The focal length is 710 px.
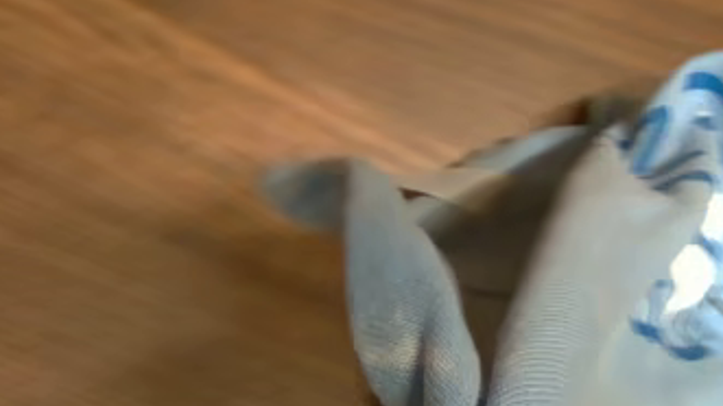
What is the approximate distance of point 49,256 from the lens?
10.83 inches

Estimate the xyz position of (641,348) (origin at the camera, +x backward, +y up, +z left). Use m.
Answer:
(-0.257, -0.055, -0.106)

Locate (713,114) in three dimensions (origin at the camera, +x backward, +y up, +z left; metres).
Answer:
(-0.276, 0.037, -0.145)

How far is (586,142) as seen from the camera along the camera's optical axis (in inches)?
11.40

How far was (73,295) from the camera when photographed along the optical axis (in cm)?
27.5

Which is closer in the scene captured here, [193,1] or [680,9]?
[193,1]

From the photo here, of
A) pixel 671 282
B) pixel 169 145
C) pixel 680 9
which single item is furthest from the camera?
pixel 680 9

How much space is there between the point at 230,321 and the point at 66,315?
0.057m

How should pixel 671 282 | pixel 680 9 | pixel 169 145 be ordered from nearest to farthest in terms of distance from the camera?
pixel 671 282, pixel 169 145, pixel 680 9

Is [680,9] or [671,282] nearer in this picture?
[671,282]

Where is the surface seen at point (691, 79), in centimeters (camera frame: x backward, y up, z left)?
(-27.5, 5.1, -13.5)

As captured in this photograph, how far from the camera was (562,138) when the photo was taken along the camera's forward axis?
0.957 feet

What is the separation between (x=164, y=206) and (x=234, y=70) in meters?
0.059

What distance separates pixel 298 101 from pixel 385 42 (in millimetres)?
44

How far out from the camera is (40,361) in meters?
0.271

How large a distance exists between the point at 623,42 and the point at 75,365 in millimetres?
259

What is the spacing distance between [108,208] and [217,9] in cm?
8.7

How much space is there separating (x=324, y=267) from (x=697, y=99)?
0.167 meters

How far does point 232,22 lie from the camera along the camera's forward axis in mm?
290

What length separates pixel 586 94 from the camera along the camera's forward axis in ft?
0.995

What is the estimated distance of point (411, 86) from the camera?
0.295 metres

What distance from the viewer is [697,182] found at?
0.267 metres
